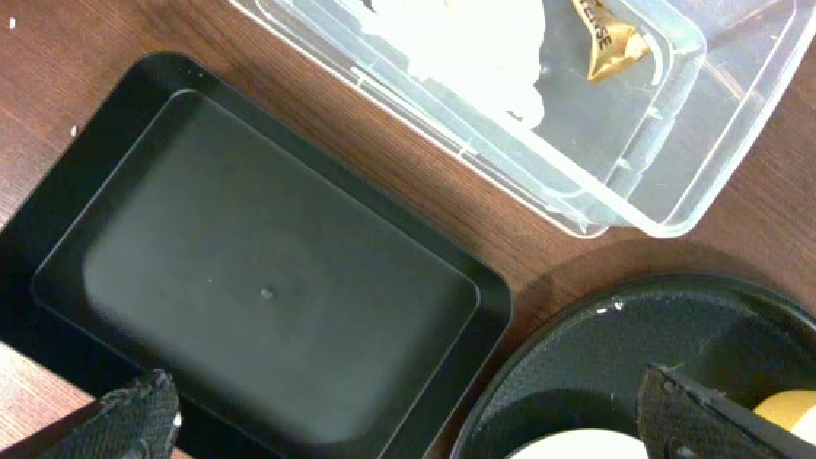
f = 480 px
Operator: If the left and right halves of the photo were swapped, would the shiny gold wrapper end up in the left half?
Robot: yes
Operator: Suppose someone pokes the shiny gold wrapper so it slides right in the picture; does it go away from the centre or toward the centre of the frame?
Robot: away from the centre
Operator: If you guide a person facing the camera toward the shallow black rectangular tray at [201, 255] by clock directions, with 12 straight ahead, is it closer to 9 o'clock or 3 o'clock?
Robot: 3 o'clock
